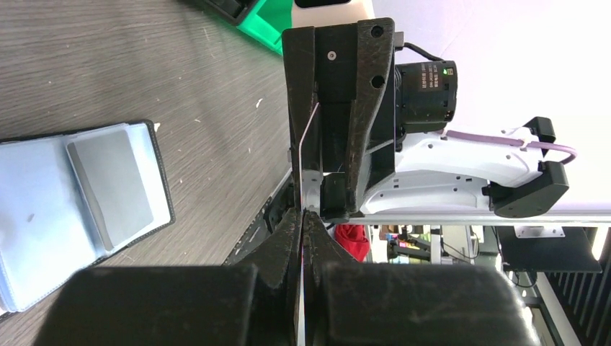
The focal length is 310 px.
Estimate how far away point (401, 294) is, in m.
0.032
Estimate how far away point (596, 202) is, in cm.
73.4
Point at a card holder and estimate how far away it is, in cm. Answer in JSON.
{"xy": [86, 202], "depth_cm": 22.3}
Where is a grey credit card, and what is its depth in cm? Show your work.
Location: (100, 154)
Endpoints: (95, 136), (131, 236)
Apparent size = sqrt((131 - 95)**2 + (236 - 136)**2) = 106 px
True size ~ 8.4 cm
Distance = focal length * true size / apparent size = 310 * 8.4 / 106 = 24.6 cm
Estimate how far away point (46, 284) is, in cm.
19.2
